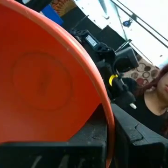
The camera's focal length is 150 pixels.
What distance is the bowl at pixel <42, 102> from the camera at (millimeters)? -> roughly 144 mm
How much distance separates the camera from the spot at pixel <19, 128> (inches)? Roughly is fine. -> roughly 6 in
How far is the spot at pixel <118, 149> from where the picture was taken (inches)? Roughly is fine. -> roughly 3 in
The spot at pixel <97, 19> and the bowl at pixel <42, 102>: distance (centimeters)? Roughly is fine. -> roughly 346 cm
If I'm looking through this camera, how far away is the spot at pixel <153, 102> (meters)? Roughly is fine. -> roughly 0.69 m
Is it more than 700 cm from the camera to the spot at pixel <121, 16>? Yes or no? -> no
